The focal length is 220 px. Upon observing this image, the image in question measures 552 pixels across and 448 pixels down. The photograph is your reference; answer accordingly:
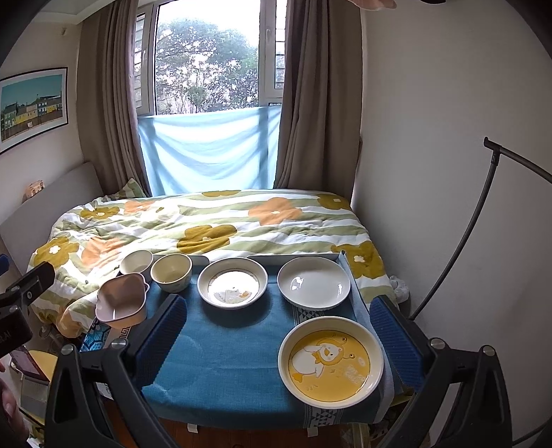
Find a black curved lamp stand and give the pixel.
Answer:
[466,236]

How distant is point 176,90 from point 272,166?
97.3 centimetres

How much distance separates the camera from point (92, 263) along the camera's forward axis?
0.751m

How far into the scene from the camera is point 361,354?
0.327m

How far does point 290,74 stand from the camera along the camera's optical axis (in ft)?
3.740

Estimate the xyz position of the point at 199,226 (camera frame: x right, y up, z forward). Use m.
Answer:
(-0.381, -0.008, 1.035)

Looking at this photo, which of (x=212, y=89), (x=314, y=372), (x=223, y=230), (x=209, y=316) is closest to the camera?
(x=314, y=372)

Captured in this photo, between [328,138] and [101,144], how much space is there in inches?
67.25

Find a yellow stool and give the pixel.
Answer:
[46, 362]

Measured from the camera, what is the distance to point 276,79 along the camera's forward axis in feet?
4.294

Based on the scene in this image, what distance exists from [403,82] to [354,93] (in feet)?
1.622

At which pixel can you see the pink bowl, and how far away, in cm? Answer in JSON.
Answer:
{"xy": [121, 300], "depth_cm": 42.4}

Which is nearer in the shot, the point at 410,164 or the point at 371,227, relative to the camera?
the point at 410,164

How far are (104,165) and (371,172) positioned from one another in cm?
192.8

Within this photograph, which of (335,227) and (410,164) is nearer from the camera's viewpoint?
(410,164)

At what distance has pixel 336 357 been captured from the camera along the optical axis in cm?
33.4

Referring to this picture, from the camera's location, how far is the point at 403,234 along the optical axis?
829 millimetres

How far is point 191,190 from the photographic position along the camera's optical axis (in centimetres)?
159.8

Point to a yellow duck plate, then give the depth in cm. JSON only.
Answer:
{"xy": [330, 361], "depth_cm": 32.6}

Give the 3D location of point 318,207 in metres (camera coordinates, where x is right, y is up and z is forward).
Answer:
(0.234, 0.093, 1.184)

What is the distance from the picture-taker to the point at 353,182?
1.407 metres
